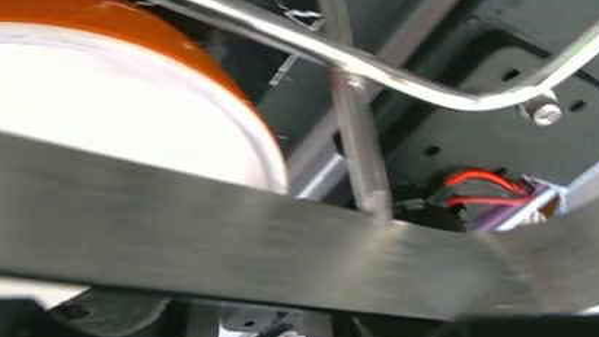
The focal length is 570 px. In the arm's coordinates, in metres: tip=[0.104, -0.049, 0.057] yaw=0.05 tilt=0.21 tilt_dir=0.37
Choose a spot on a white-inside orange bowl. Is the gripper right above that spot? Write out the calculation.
White-inside orange bowl: at (21, 82)
Where the gripper would land: (234, 79)
Offset right in the picture ≈ -0.046 m
Offset up in the picture ≈ 0.051 m
Picture right, in the arm's axes = (cos(yaw), sin(yaw)) = (cos(0.05), sin(0.05)) = (0.999, 0.050)
Picture up, in the arm's axes = (-sin(yaw), cos(yaw)) = (-0.050, 0.999)
Move = offset right * picture right + offset up * picture up = -0.046 * (0.999, 0.050) + 0.051 * (-0.050, 0.999) = (-0.049, 0.049) m
Goal = tip + move = (0.104, -0.049) + (-0.049, 0.049) = (0.055, 0.000) m
Distance to move = sqrt((-0.049)^2 + 0.049^2) = 0.069 m
Lined up (within 0.02 m)? 0.069 >= 0.02, so no
